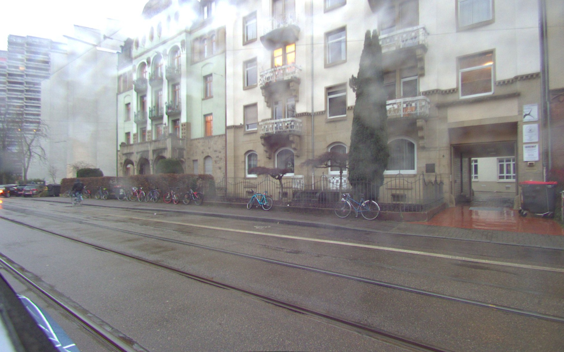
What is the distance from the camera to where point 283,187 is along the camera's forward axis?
17.8 meters

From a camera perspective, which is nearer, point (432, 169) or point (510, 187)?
point (432, 169)

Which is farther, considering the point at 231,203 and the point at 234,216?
the point at 231,203

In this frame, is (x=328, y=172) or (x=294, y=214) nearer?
(x=294, y=214)

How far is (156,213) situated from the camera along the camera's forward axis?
1445cm

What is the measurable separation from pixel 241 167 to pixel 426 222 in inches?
625

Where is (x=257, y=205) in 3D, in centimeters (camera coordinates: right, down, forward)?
(-97, 146, 1432)

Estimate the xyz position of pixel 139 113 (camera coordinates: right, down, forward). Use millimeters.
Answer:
(-14926, -6431, 31549)

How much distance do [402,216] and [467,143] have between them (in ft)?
24.6

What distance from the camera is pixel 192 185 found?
19846 mm

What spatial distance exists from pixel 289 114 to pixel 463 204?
12.2 m

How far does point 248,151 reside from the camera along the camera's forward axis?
2322cm

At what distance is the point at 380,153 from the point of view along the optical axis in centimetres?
1136

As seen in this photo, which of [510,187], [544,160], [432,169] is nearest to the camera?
[544,160]

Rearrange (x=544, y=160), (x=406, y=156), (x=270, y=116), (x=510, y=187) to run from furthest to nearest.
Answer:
(x=510, y=187) > (x=270, y=116) > (x=406, y=156) > (x=544, y=160)

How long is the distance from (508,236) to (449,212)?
7.12m

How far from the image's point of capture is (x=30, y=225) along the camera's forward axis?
1056 centimetres

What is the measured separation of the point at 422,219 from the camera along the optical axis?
10311 millimetres

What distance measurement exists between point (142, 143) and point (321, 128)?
1864cm

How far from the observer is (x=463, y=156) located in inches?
802

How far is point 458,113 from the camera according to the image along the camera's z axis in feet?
46.8

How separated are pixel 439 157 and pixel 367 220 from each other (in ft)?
22.0

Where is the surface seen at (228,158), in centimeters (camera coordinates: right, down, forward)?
(-402, -132, 2408)
